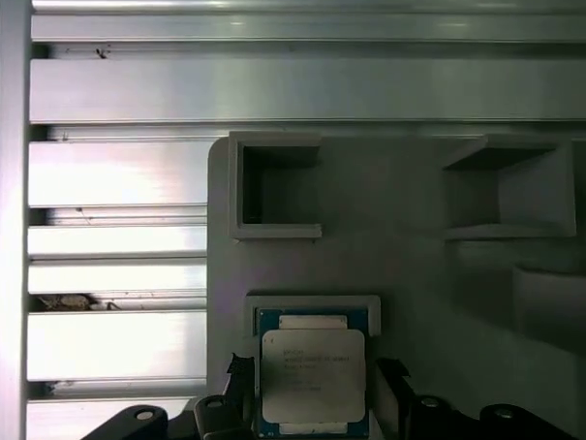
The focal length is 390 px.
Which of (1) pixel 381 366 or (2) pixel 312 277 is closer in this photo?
(1) pixel 381 366

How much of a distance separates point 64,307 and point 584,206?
0.249 m

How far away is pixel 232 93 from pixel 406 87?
84 mm

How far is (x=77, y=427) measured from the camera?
0.567 ft

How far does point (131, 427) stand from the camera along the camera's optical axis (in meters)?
0.093

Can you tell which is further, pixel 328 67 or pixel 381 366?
pixel 328 67

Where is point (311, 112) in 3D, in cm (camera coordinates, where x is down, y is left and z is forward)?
(-5.1, -0.9, 18.5)

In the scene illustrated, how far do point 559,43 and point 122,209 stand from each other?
23.0cm

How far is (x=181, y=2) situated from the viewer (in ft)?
0.613

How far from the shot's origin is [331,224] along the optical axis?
17.5 cm

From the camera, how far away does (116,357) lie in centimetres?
17.6

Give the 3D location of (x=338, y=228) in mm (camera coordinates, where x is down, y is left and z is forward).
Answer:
(4, -21, 175)

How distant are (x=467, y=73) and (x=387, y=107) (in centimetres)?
4.4

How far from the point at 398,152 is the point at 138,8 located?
144mm

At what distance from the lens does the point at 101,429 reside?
0.093 m

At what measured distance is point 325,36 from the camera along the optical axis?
18.9 centimetres

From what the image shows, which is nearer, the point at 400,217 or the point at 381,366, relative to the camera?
the point at 381,366

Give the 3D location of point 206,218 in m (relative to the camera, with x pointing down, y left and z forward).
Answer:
(-0.001, 0.040, 0.180)

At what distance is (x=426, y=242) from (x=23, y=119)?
19.8 centimetres

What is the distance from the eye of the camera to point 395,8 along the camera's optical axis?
0.191 meters

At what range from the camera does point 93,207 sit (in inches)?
7.11
